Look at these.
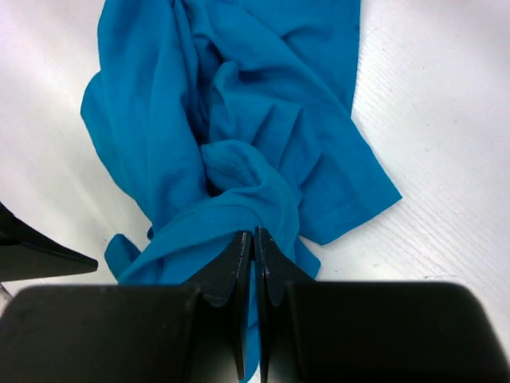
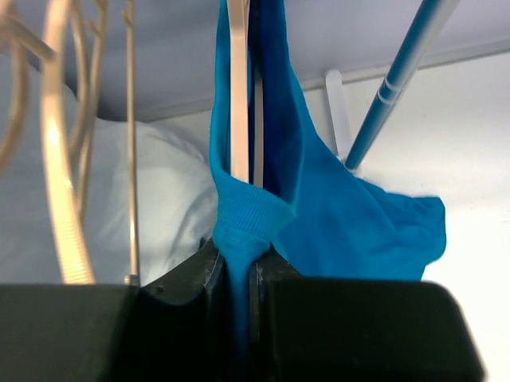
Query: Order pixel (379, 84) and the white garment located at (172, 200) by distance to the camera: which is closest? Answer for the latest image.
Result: the white garment located at (172, 200)
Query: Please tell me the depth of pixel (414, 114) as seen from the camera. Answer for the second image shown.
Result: approximately 556 mm
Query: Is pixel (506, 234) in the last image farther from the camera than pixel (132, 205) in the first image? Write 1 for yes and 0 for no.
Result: 1
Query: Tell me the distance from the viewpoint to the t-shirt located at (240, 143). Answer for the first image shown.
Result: approximately 190 mm
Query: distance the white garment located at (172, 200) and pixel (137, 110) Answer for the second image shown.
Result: approximately 235 mm
